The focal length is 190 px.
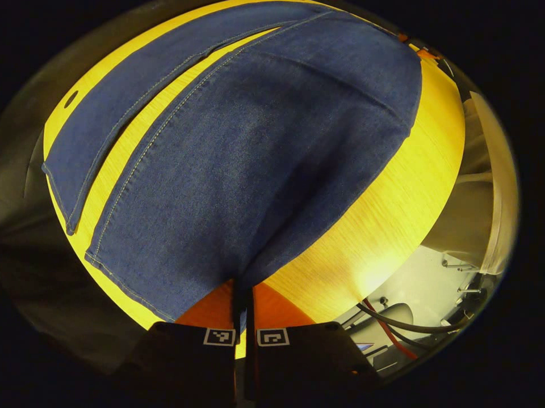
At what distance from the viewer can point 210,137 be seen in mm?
135

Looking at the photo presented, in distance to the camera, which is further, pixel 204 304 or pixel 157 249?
pixel 157 249

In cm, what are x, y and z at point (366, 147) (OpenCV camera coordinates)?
(8.1, -5.4, 13.3)

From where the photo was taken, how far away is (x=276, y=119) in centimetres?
13.4

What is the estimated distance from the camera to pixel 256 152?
13.6 centimetres

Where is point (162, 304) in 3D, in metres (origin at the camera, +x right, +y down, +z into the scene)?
(-0.118, 0.129, 0.145)

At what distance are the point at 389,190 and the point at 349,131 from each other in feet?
0.218

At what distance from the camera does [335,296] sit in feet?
0.482

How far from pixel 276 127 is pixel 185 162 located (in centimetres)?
8.3

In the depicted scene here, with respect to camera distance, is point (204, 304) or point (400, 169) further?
point (400, 169)

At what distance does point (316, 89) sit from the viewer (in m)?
0.131

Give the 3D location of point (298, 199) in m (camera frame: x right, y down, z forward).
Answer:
(0.020, -0.004, 0.139)

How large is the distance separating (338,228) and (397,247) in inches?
2.93

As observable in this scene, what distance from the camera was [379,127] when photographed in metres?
0.132

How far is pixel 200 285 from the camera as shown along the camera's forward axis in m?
0.143

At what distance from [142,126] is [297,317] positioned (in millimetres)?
227

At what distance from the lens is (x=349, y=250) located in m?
0.142

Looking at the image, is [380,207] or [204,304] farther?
[380,207]

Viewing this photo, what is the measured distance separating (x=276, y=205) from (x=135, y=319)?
0.927 ft

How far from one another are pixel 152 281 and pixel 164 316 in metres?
0.060

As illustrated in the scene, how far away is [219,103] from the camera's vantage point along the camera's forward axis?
13.2 cm
